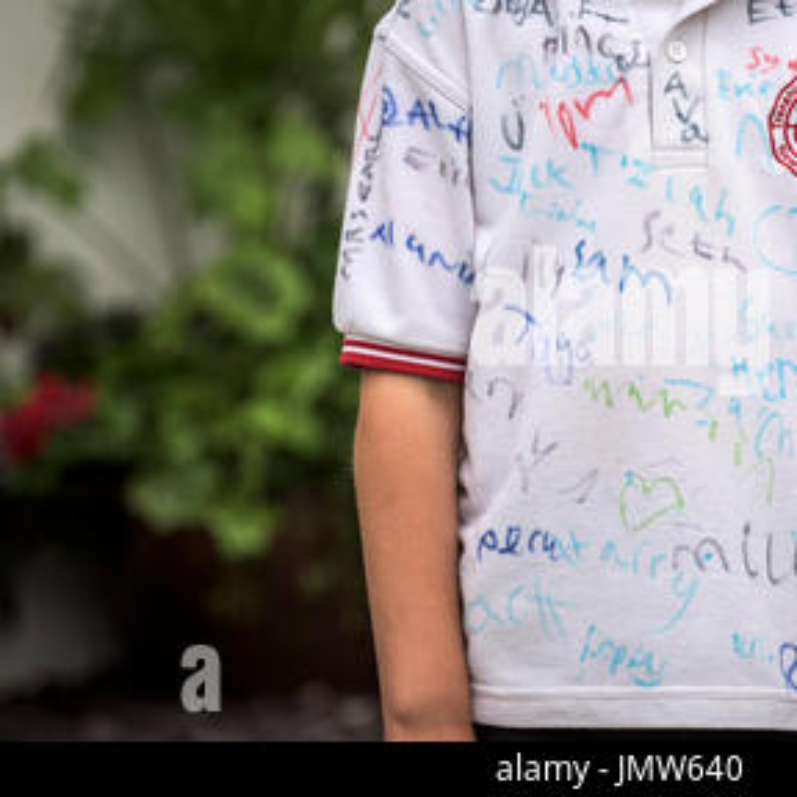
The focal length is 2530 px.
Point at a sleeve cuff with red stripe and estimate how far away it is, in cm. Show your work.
Location: (402, 361)
Opposite edges: (341, 350), (463, 372)
Size in pixels = √((463 - 341)² + (372 - 350)²) = 124 px
Physical size ≈ 6.1 cm
Depth = focal length · physical size / size in pixels = 2530 · 6.1 / 124 = 124.5 cm
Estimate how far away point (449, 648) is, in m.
1.241
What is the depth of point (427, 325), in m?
1.238
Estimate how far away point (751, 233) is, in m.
1.229
